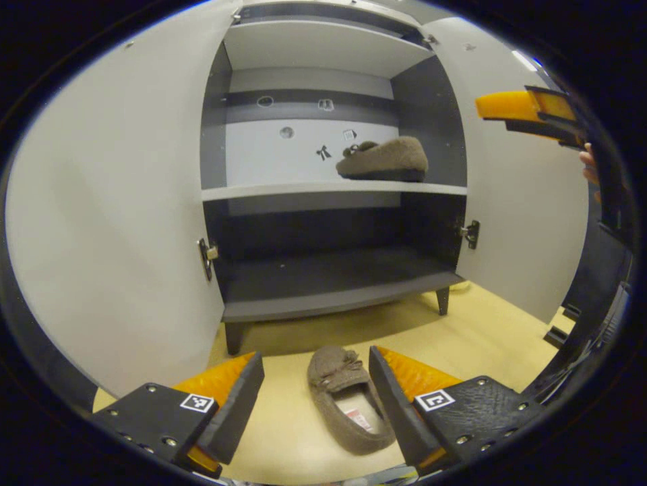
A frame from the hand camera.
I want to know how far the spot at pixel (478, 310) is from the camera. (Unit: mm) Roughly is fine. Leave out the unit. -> 441
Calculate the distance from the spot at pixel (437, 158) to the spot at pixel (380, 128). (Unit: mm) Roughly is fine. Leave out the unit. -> 226
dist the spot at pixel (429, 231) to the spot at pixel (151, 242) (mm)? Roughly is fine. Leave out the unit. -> 553
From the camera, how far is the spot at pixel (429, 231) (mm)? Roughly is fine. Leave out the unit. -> 505
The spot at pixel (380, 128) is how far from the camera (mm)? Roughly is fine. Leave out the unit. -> 568
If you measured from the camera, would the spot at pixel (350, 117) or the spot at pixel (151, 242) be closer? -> spot at pixel (151, 242)
